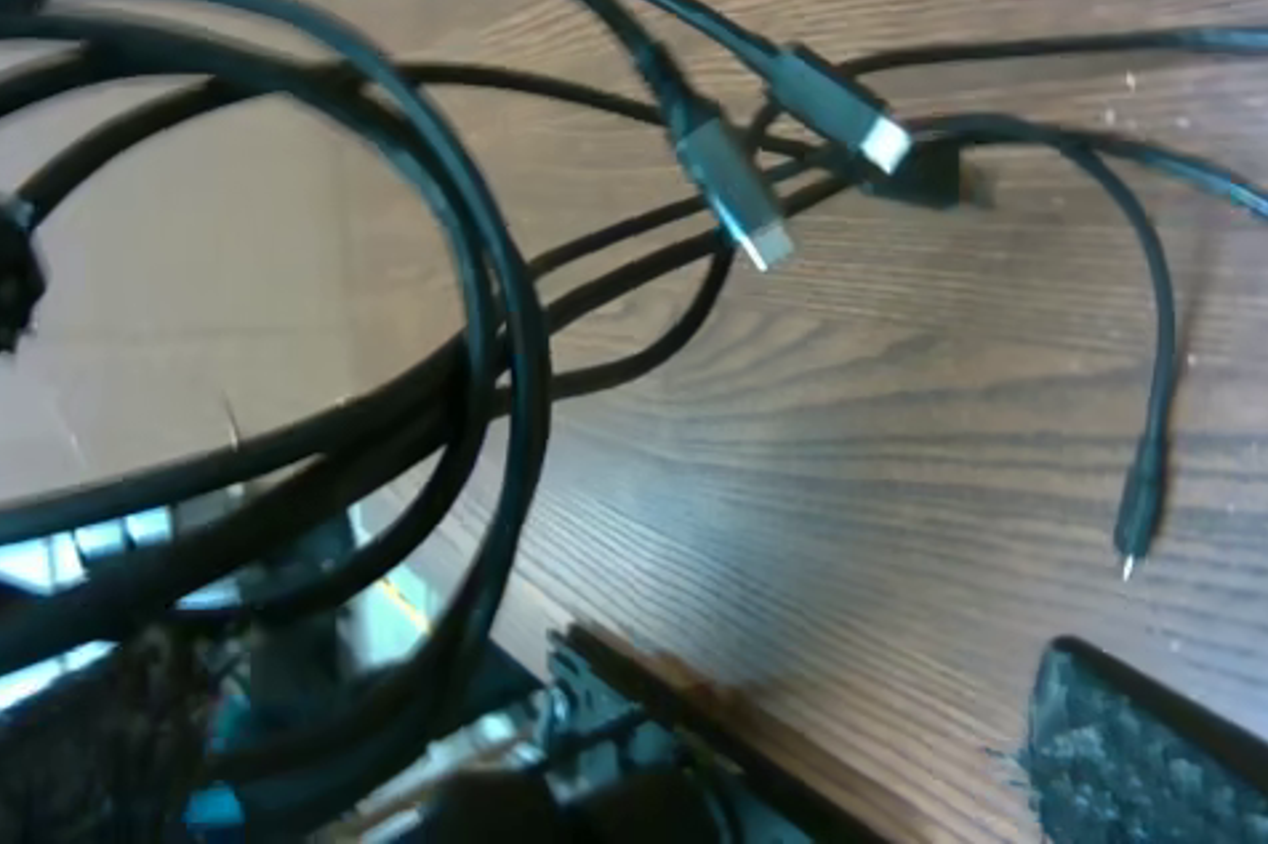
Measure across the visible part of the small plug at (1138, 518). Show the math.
Actual span ≈ 4.4 cm
Endpoints: (1126, 579), (1155, 438)
Span in the image = √((1155 − 1126)² + (579 − 438)²) = 144 px
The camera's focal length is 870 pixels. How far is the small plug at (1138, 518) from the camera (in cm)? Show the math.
Distance = focal length × actual span / span in the image = 870 × 4.4 / 144 = 26.6 cm
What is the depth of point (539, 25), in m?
0.498
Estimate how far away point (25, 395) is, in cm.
69.6
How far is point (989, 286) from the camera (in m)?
0.284
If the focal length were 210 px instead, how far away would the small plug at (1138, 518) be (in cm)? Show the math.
Distance = focal length × actual span / span in the image = 210 × 4.4 / 144 = 6.4 cm
